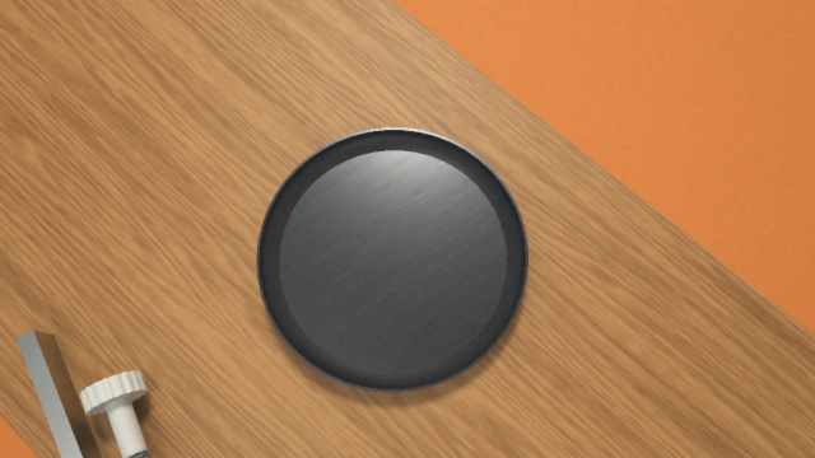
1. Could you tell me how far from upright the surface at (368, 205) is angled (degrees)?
90
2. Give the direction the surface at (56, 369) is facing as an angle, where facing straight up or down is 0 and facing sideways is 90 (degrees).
90
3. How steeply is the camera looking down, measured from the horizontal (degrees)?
75
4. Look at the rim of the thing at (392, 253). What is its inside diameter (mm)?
136
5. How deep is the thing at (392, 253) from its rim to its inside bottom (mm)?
8
